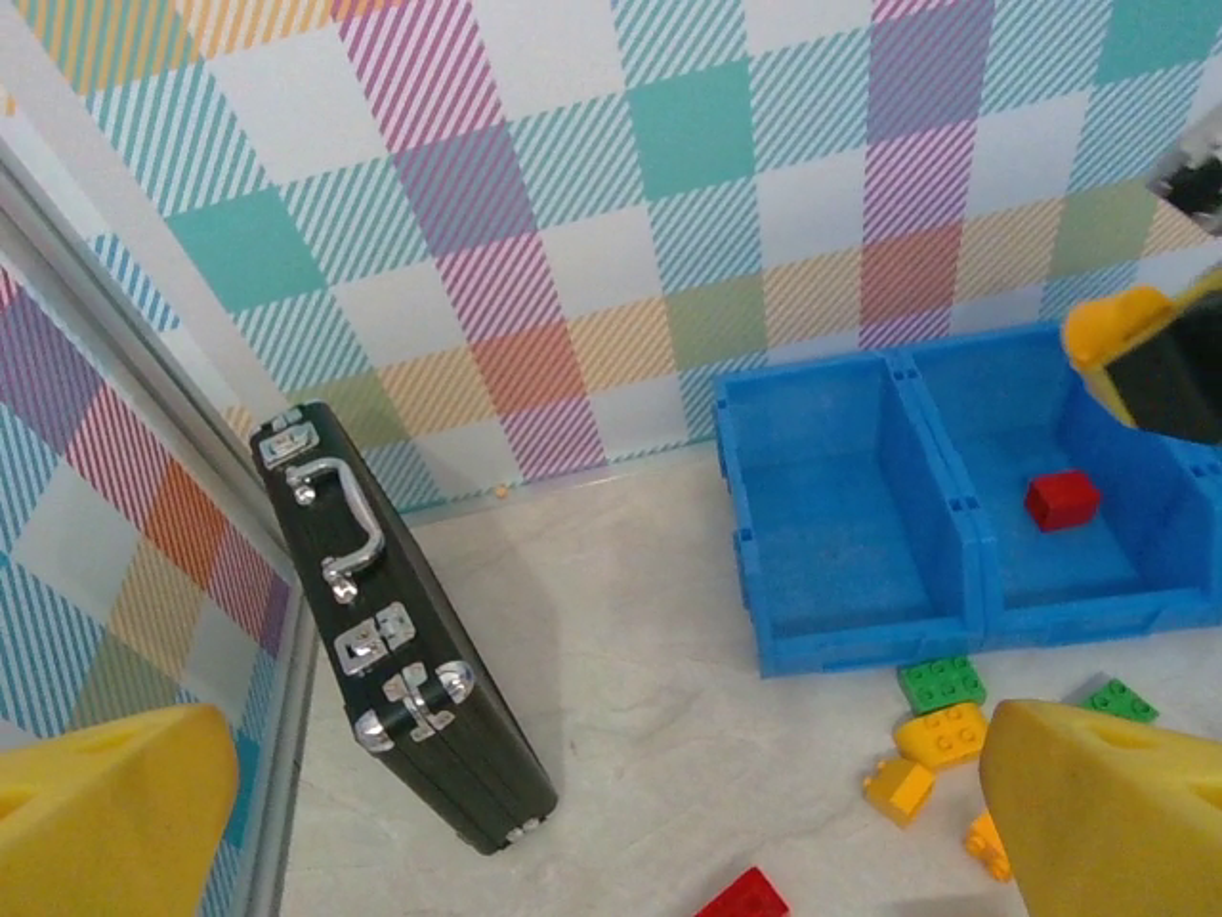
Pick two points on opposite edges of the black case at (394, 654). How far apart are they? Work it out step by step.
True size ≈ 34.0 cm
Opposite edges: (265, 424), (502, 847)
Size in pixels = √((502 − 265)² + (847 − 424)²) = 485 px
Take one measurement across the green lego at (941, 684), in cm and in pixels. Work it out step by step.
True size ≈ 5.2 cm
Opposite edges: (903, 692), (978, 677)
Size in pixels = √((978 − 903)² + (692 − 677)²) = 76 px
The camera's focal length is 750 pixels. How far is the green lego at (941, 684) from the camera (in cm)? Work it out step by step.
Distance from the camera = focal length × true size / size in pixels = 750 × 5.2 / 76 = 51.3 cm
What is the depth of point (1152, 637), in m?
0.529
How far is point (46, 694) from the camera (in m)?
0.460
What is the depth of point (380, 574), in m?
0.435
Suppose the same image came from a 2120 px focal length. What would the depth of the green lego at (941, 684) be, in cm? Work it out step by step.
Distance from the camera = focal length × true size / size in pixels = 2120 × 5.2 / 76 = 145.1 cm
